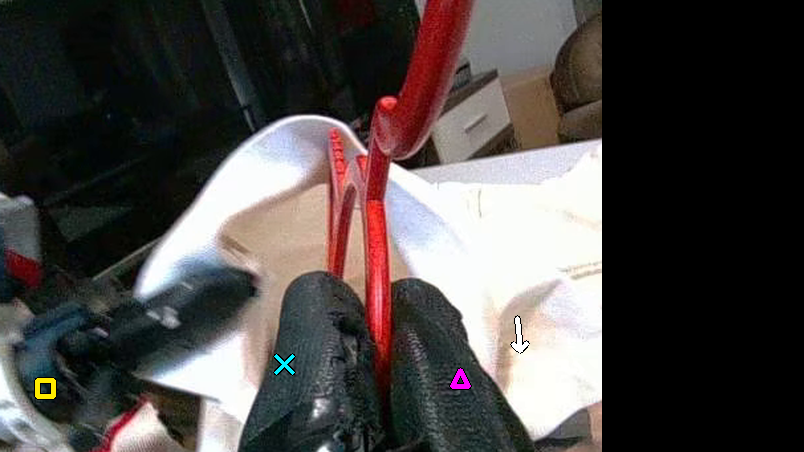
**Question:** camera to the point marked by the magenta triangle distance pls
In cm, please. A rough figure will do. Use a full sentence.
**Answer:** The image puts the point marked by the magenta triangle at a depth of 7 cm.

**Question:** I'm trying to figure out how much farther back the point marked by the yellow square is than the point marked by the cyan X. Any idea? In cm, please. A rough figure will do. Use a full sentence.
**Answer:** Subtracting the depth of the point marked by the cyan X from that of the point marked by the yellow square gives 17 cm.

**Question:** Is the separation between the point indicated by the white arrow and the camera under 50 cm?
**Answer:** yes

